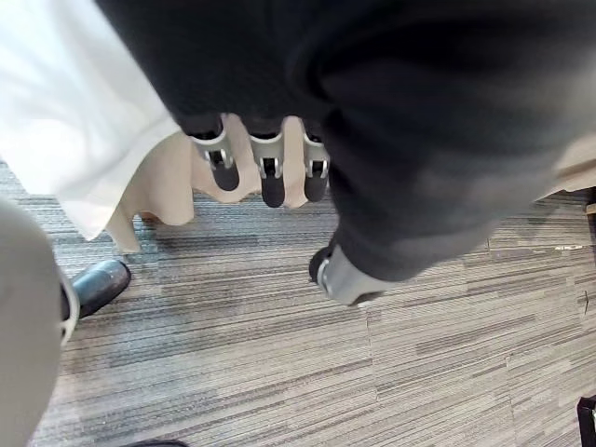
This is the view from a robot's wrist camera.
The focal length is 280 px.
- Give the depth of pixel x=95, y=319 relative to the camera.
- 47.6 cm
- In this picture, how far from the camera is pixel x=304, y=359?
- 60.5 cm
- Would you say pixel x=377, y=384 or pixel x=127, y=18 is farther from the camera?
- pixel x=377, y=384
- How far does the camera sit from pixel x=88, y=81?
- 15.3 cm
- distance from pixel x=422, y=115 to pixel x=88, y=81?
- 18.4 cm
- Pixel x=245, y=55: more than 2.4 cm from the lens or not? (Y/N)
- Y
